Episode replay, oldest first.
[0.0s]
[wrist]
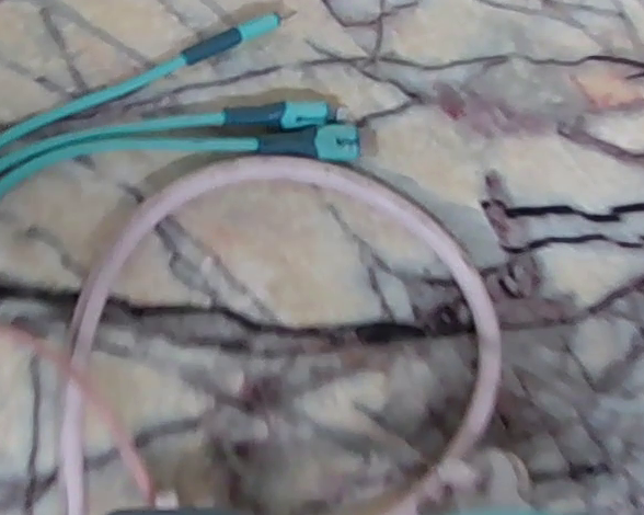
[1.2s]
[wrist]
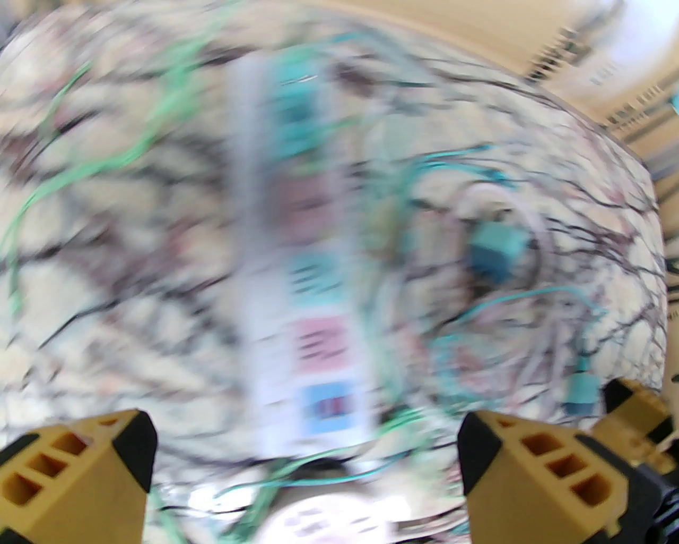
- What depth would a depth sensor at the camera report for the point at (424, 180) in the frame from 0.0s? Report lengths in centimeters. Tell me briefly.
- Roughly 23.4 cm.
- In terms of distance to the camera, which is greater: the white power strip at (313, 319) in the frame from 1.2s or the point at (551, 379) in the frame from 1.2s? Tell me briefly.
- Farther: the point at (551, 379) in the frame from 1.2s
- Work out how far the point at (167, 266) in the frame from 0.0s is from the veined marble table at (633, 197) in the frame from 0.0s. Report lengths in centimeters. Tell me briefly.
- Just about 17.5 cm.
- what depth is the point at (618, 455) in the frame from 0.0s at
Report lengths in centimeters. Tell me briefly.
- Roughly 24.2 cm.
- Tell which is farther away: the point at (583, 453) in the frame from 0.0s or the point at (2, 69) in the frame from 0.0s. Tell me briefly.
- I think the point at (583, 453) in the frame from 0.0s.
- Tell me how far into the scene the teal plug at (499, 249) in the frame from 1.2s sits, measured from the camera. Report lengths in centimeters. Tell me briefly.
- About 25.2 cm from the camera.
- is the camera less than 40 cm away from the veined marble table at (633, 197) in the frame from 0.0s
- Yes
